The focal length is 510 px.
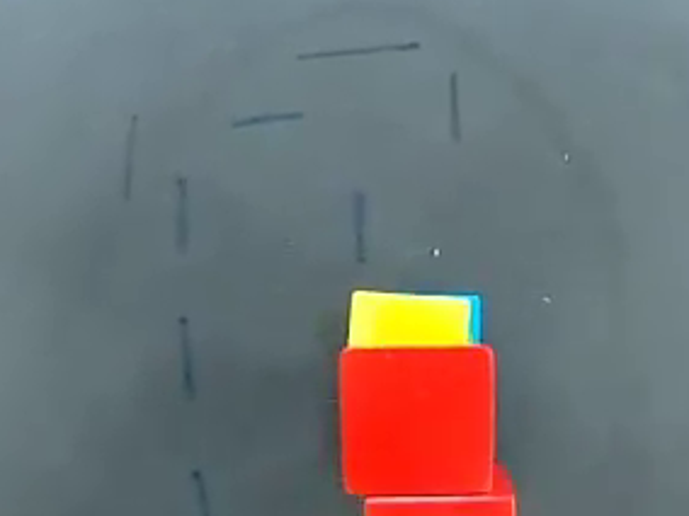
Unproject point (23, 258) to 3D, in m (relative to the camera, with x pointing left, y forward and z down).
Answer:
(0.181, 0.247, -0.009)

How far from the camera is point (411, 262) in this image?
0.219 metres

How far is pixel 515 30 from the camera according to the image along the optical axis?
0.765 ft

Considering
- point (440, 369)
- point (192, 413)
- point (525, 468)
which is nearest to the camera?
point (440, 369)

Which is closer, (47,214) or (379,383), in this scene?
(379,383)

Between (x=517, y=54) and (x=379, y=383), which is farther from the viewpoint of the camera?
(x=517, y=54)

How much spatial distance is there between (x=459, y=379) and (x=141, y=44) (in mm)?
263

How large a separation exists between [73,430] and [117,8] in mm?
241

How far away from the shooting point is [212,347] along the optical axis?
0.734 ft

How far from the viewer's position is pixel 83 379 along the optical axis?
23.0cm

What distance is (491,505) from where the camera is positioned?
89 mm

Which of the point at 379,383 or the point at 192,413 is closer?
the point at 379,383

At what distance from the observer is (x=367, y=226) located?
224 millimetres

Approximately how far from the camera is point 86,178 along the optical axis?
248 millimetres

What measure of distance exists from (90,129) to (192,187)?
0.081 m

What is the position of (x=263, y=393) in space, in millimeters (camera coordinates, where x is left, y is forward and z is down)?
(37, 217, 58)

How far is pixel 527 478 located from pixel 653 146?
6.77 inches

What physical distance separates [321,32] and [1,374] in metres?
0.249

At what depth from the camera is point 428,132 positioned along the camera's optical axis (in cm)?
22.8

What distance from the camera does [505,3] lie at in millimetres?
237

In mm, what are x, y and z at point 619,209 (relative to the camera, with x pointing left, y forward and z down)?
(-125, 211, -27)

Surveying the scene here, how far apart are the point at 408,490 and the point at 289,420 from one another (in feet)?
0.427

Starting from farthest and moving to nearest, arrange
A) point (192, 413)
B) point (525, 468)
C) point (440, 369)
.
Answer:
point (192, 413), point (525, 468), point (440, 369)
